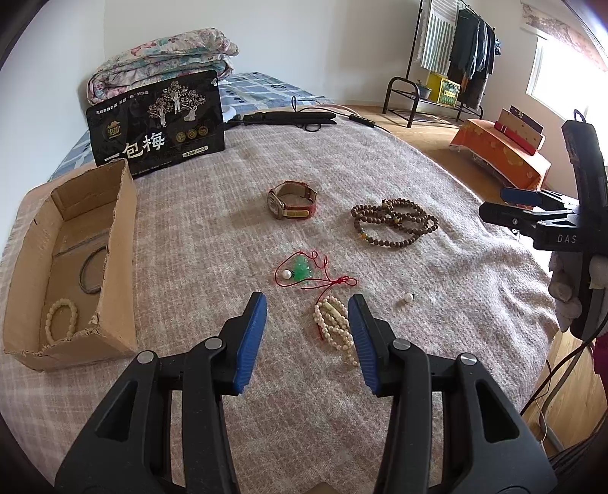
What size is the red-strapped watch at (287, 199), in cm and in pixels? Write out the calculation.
True span ≈ 6.2 cm
Edges: (267, 199), (316, 199)
Span in the image = 316 − 267 = 49 px
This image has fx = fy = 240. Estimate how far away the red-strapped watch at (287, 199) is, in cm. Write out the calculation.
Distance from the camera = focal length × true span ÷ span in the image = 240 × 6.2 ÷ 49 = 30.4 cm
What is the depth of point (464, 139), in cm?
126.8
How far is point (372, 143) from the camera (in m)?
0.446
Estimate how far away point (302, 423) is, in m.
0.132
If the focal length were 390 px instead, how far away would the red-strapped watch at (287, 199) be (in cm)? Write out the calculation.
Distance from the camera = focal length × true span ÷ span in the image = 390 × 6.2 ÷ 49 = 49.3 cm
